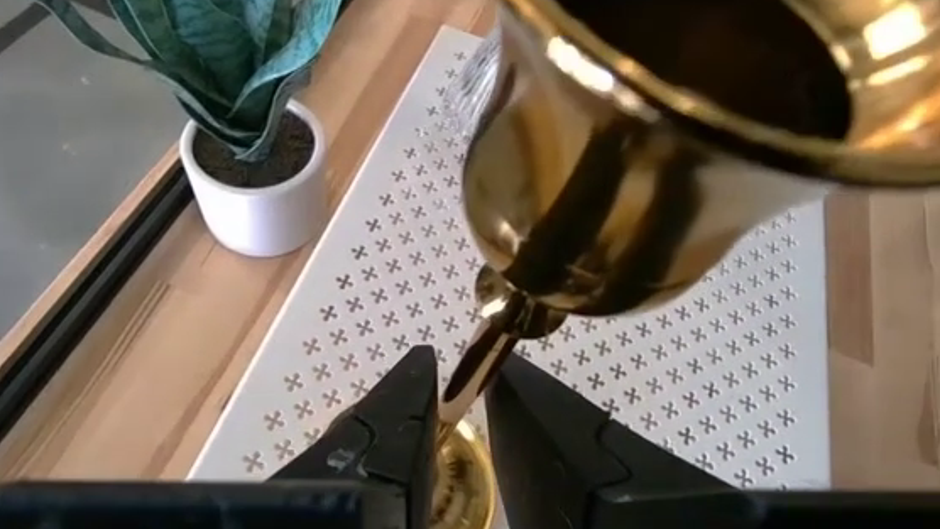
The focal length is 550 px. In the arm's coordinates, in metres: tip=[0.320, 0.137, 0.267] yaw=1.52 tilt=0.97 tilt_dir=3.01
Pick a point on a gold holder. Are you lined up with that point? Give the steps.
Gold holder: pixel (464, 494)
Spot straight below the gripper: (463, 382)
Error right in the picture ≈ 0.017 m
Error up in the picture ≈ 0.002 m
Picture right, in the arm's axes = (cos(yaw), sin(yaw)) = (cos(1.52), sin(1.52)) = (0.051, 0.999)
Picture up, in the arm's axes = (-sin(yaw), cos(yaw)) = (-0.999, 0.051)
Move = error right × picture right + error up × picture up = 0.017 × (0.051, 0.999) + 0.002 × (-0.999, 0.051) = (-0.001, 0.017) m
Goal = tip + move = (0.320, 0.137) + (-0.001, 0.017) = (0.319, 0.154) m
Distance to move = √((-0.001)² + 0.017²) = 0.017 m
Lined up (within 0.02 m)? 0.017 < 0.02, so yes
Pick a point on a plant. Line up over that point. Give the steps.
Plant: pixel (224, 34)
Spot straight below the gripper: (463, 382)
Error right in the picture ≈ -0.100 m
Error up in the picture ≈ 0.218 m
Picture right, in the arm's axes = (cos(yaw), sin(yaw)) = (cos(1.52), sin(1.52)) = (0.051, 0.999)
Picture up, in the arm's axes = (-sin(yaw), cos(yaw)) = (-0.999, 0.051)
Move = error right × picture right + error up × picture up = -0.100 × (0.051, 0.999) + 0.218 × (-0.999, 0.051) = (-0.223, -0.089) m
Goal = tip + move = (0.320, 0.137) + (-0.223, -0.089) = (0.097, 0.048) m
Distance to move = √((-0.223)² + (-0.089)²) = 0.240 m
Already lined up (within 0.02 m)? 0.240 ≥ 0.02, so no
